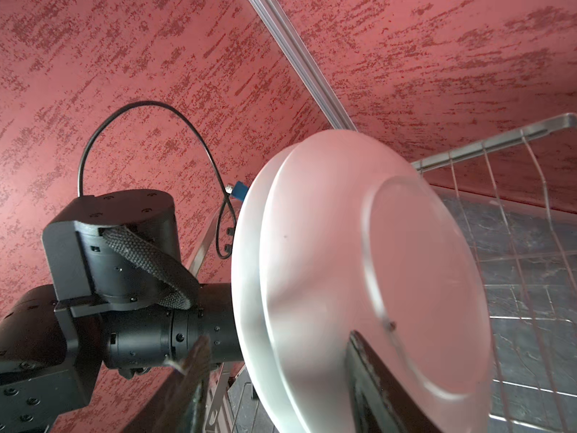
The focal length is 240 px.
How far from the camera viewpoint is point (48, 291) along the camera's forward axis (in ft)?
0.582

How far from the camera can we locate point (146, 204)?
157 millimetres

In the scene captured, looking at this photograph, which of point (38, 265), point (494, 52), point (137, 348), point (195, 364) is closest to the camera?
point (195, 364)

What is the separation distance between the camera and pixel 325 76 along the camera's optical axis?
0.569 m

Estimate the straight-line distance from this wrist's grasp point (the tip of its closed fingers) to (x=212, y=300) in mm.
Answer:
102

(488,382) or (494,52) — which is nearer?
(488,382)

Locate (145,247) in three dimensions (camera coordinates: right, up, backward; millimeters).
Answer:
(-85, -17, -140)

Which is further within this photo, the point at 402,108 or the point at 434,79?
the point at 402,108

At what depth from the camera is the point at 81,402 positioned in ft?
0.483

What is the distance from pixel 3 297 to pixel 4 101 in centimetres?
32.1

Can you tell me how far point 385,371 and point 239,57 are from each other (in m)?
0.571

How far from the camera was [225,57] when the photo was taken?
48.9 centimetres

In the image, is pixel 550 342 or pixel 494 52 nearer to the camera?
pixel 494 52

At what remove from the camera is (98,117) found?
0.415 meters

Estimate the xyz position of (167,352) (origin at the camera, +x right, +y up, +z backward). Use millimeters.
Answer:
(-85, -88, -166)

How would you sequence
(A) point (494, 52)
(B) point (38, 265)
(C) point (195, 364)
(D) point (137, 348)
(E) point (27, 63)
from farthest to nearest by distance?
(B) point (38, 265), (E) point (27, 63), (A) point (494, 52), (D) point (137, 348), (C) point (195, 364)

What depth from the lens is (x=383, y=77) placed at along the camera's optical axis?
18.07 inches

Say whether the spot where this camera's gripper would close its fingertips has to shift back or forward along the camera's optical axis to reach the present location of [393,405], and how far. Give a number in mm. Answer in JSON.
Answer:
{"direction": "back", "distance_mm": 32}

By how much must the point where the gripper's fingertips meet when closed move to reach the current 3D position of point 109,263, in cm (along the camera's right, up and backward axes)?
(-10.0, 2.2, -4.3)

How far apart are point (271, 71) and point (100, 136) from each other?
1.209 feet

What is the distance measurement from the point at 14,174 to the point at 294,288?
21.77 inches

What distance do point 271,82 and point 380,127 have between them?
277mm

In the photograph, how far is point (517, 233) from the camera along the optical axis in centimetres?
45.3

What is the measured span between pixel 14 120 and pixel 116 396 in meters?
0.592

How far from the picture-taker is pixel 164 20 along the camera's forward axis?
0.423 m

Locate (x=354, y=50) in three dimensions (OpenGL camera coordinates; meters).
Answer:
(0.121, 0.289, -0.453)

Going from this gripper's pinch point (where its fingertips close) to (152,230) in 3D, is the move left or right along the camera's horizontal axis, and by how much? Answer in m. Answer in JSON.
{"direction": "left", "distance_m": 0.077}
